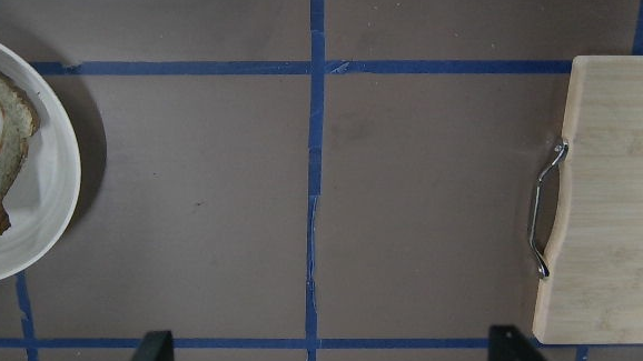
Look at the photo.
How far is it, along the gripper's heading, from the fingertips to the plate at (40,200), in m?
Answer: 0.251 metres
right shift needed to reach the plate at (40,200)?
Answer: No
